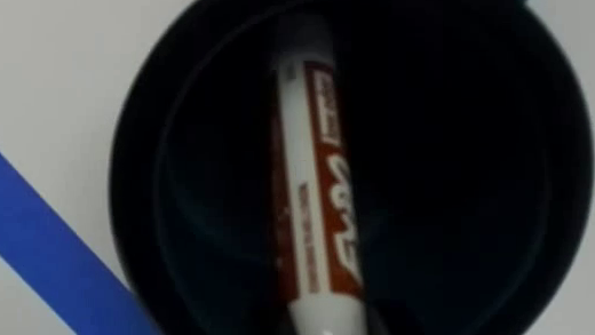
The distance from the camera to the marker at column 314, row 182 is 183 millimeters.
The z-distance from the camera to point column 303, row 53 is 207 millimeters.
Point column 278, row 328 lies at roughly 151 millimeters from the camera.
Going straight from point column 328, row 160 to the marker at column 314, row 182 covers 7 millimeters.
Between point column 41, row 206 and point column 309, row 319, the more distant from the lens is point column 41, row 206.
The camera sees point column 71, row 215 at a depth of 258 millimeters.
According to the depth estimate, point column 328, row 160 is 188 millimeters from the camera.
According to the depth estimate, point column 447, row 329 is 196 millimeters from the camera.
